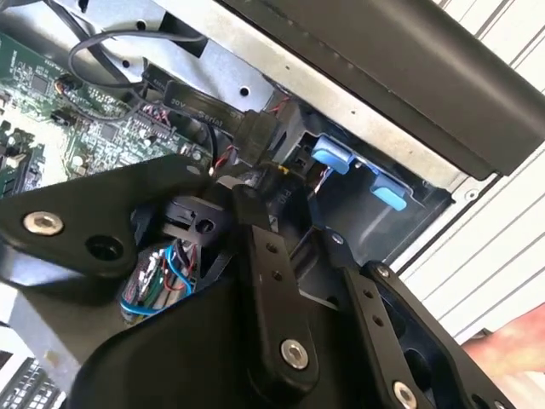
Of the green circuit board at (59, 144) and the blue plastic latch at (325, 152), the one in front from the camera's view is the blue plastic latch.
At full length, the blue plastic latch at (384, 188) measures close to 1.6 cm.
